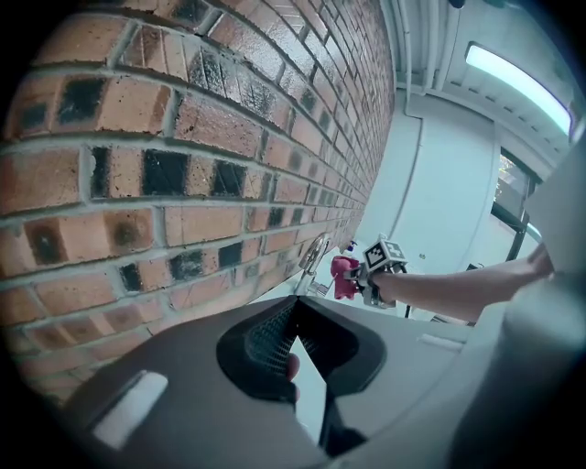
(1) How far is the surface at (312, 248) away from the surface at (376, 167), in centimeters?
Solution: Roughly 129.9cm in a straight line.
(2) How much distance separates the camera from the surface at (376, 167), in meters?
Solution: Close to 1.124m.
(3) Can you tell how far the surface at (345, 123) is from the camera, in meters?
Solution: 0.338m.
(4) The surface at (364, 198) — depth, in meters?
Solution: 1.161m.
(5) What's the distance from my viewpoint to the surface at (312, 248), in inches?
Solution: It's about 11.2in away.
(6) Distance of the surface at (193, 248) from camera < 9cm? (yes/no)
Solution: No.
